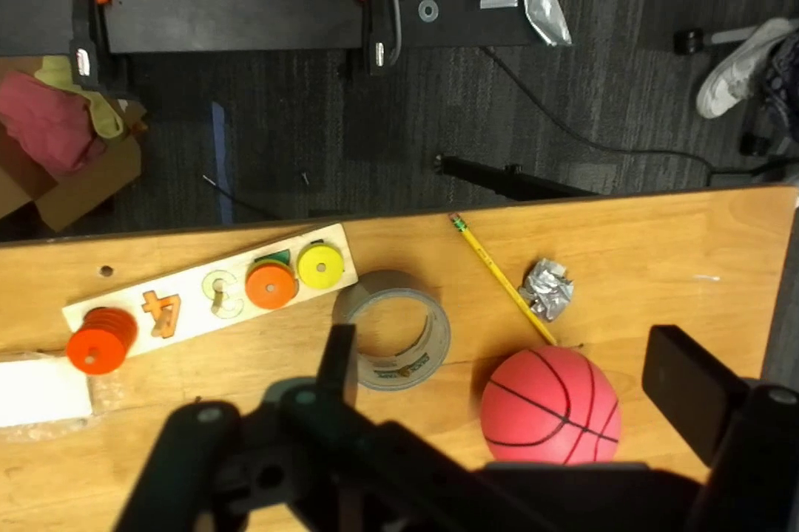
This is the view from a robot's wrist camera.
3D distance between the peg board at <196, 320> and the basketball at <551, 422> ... 0.291 m
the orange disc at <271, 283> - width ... 0.036 m
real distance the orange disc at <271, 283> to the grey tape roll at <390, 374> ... 0.128 m
